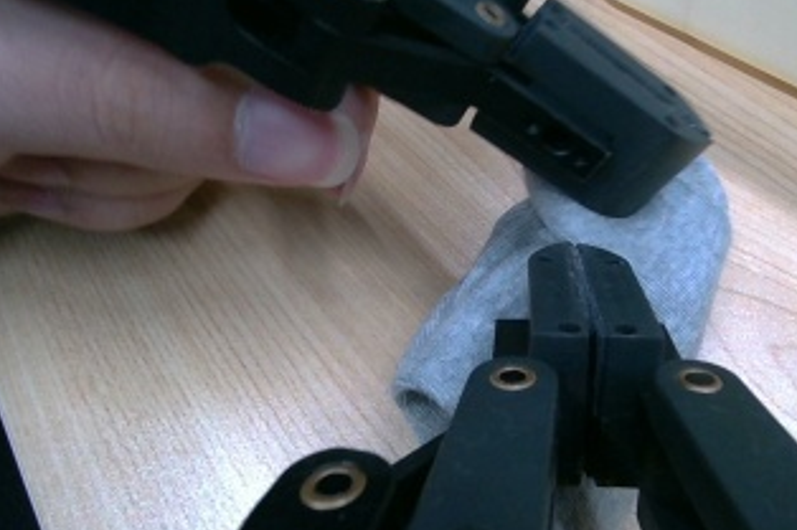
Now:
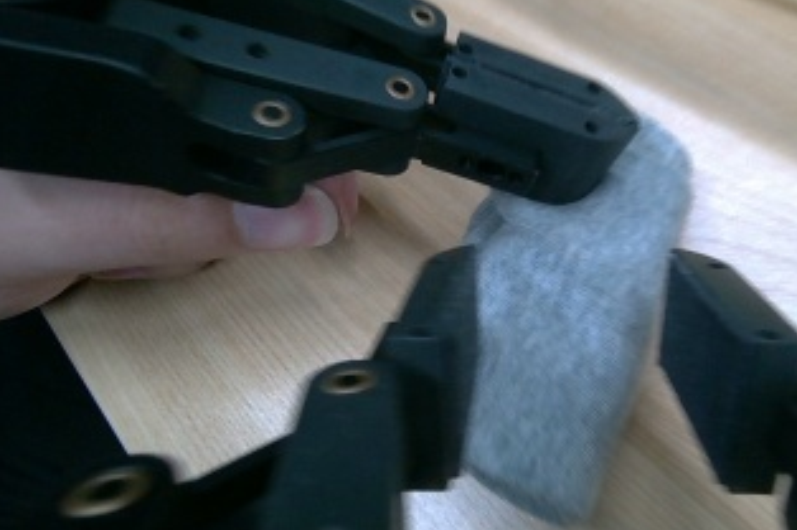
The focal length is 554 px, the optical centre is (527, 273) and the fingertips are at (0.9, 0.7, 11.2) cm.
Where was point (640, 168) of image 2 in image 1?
[693, 202]
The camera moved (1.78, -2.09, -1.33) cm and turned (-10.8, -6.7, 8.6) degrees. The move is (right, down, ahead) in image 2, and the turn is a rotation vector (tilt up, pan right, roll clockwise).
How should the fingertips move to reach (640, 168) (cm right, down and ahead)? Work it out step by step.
Same point in image 1: (693, 202)
Lens distortion: small
With the camera's turn undone = (693, 202) rotated by (10.8, 6.7, -8.6) degrees = (755, 54)
Shift in x = 755 − 640 = 115 px
Pixels from centre = 755 − 527 = 228 px
Depth = (focal length × move right − pixels from centre × move ahead) ÷ shift = (554 × 1.78 − 228 × (-1.33)) ÷ 115 = (986.12 − (-303.24)) ÷ 115 = 1289.36 ÷ 115 = 11.2 cm
Right of the camera = (x − centre x) × depth ÷ focal length = (640 − 527) × 11.2 ÷ 554 = 2.3 cm
Down from the camera = (y − centre y) × depth ÷ focal length = (168 − 273) × 11.2 ÷ 554 = -2.1 cm
Offset = (right, down, depth) − fingertips = (2.3, -2.1, 11.2) − (0.9, 0.7, 11.2) = (1.4, -2.8, 0.0) cm
Between the fingers? no
